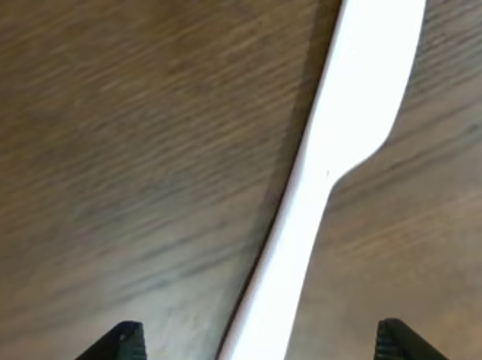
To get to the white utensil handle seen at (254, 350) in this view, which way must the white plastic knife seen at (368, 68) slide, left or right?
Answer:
Left
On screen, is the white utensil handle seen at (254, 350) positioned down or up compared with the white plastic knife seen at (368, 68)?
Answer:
Down
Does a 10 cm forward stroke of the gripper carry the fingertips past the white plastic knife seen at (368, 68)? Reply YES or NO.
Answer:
YES
